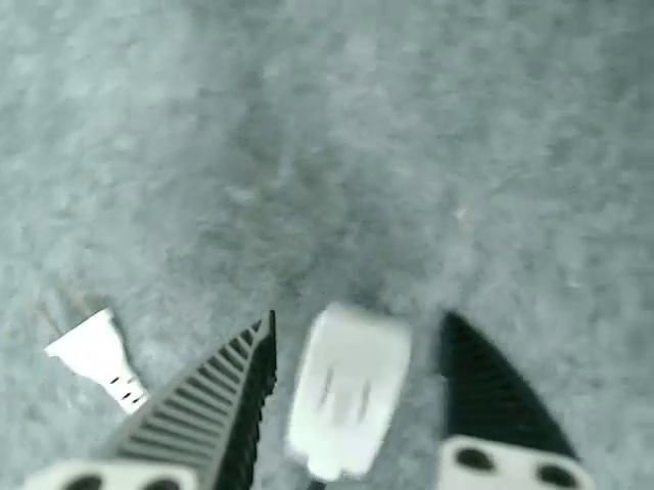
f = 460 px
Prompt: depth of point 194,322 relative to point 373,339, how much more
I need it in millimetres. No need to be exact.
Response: 40 millimeters

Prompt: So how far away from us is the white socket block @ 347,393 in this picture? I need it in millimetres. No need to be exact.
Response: 131 millimeters

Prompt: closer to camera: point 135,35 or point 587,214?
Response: point 587,214

